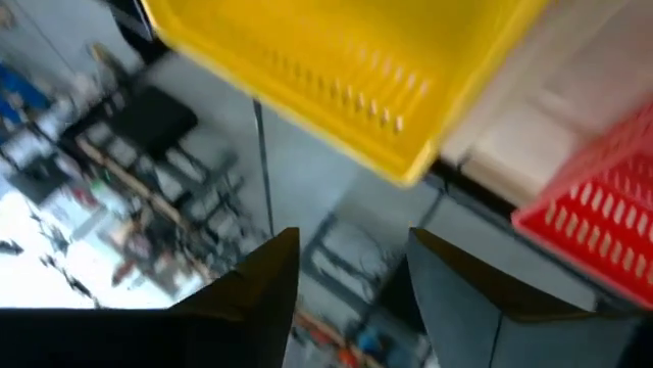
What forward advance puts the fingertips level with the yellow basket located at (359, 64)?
Around 100 millimeters forward.
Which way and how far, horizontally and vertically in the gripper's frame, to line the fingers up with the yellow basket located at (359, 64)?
Go 7 millimeters right and 56 millimeters up.
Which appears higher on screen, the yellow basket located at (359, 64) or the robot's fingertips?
The yellow basket located at (359, 64) is higher in the picture.
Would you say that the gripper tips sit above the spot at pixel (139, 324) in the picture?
Yes.
